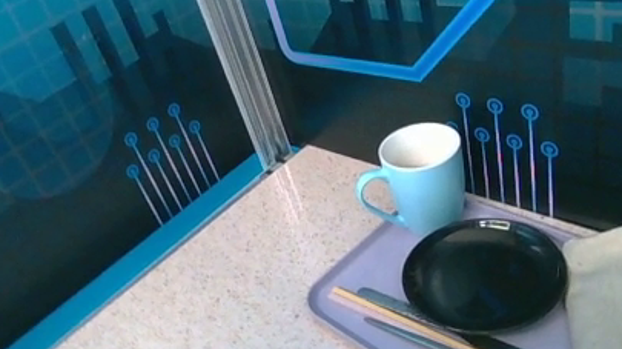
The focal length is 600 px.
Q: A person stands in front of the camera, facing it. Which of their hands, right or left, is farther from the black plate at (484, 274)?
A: right
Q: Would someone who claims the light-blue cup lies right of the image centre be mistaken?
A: no
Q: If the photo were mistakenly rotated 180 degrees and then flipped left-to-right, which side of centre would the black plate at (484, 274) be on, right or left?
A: right
